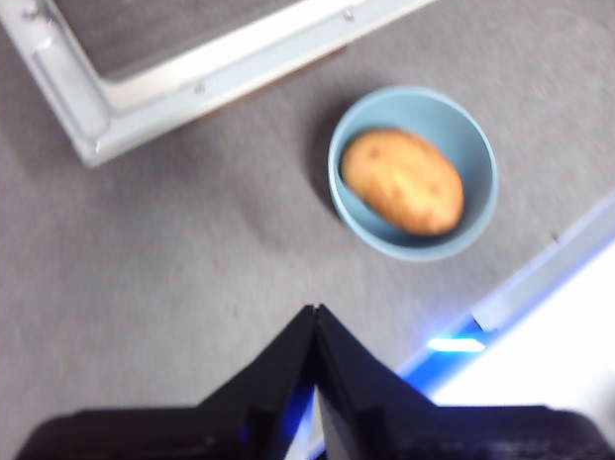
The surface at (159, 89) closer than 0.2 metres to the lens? no
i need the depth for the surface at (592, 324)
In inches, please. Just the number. 14.1
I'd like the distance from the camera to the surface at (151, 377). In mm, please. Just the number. 309
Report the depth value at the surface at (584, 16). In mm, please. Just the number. 415
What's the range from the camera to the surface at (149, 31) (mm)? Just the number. 347
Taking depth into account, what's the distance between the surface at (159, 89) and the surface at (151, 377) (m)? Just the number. 0.193
